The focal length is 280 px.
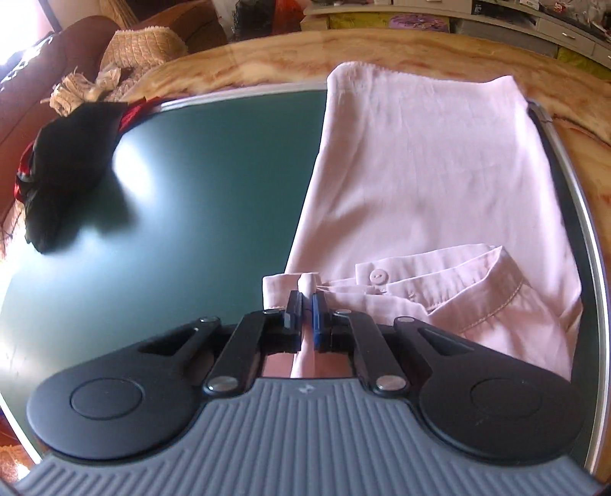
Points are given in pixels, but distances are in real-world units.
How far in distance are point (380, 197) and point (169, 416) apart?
217 mm

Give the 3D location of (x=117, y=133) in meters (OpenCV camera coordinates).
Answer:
(-0.339, -0.185, 0.400)

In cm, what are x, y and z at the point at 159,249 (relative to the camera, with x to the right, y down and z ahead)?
(-14.7, 1.2, 25.5)

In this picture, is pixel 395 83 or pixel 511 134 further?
pixel 395 83

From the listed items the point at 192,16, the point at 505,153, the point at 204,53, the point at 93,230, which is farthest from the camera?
the point at 192,16

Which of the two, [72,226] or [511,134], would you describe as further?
[72,226]

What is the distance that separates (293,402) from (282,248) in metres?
0.179

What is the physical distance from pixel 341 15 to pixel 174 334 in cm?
187.1

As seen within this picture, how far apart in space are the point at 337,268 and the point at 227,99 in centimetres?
31.4

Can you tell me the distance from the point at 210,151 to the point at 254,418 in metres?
0.319

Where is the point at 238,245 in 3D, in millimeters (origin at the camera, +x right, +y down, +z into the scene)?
(-59, 7, 237)

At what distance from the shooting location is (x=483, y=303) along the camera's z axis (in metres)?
0.132

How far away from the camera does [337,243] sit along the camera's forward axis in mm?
216

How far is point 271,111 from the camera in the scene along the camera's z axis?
1.087 feet

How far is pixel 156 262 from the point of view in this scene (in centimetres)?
24.8

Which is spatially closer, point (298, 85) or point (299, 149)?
point (299, 149)

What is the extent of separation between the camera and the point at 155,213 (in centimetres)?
28.3

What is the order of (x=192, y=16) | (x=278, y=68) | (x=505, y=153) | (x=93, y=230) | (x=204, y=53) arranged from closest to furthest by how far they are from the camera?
(x=505, y=153), (x=93, y=230), (x=278, y=68), (x=204, y=53), (x=192, y=16)

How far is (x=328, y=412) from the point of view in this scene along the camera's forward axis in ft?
0.161

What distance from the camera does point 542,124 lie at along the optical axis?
24.1 cm

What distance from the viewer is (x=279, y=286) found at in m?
0.156

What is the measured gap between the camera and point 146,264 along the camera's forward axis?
0.249m

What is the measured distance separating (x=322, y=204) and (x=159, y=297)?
6.54 inches
